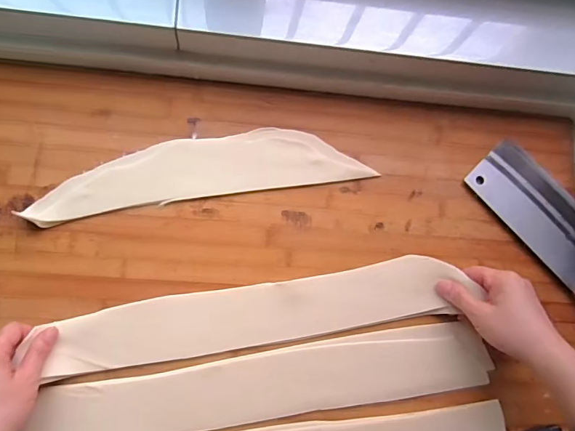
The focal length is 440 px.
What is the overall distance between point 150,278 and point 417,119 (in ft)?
1.146

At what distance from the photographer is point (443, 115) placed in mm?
527

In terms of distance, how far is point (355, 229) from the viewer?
1.593 ft

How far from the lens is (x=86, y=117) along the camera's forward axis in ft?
1.519

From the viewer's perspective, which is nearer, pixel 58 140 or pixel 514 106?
pixel 58 140

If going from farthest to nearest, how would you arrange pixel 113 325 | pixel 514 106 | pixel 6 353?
pixel 514 106 > pixel 113 325 > pixel 6 353

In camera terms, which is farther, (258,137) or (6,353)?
(258,137)

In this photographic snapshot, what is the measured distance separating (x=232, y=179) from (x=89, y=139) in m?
0.154

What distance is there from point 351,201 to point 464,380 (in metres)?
0.227

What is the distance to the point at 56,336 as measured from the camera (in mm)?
400

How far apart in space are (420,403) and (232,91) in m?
0.397

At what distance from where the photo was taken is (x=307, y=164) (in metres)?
0.484

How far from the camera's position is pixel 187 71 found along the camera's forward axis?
483 millimetres

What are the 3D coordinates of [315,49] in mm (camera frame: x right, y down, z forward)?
(29, -178, 486)

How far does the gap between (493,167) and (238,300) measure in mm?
329

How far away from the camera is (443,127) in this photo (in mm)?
524

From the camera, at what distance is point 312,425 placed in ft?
1.475

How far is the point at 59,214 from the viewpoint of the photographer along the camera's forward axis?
42.8cm

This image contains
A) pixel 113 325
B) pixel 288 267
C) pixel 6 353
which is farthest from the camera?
pixel 288 267

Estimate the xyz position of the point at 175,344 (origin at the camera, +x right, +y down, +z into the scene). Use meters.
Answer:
(-0.111, 0.128, 0.428)

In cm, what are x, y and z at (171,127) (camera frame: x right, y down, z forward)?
(-12.4, -9.3, 47.2)

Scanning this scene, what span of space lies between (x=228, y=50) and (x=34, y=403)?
38.7cm
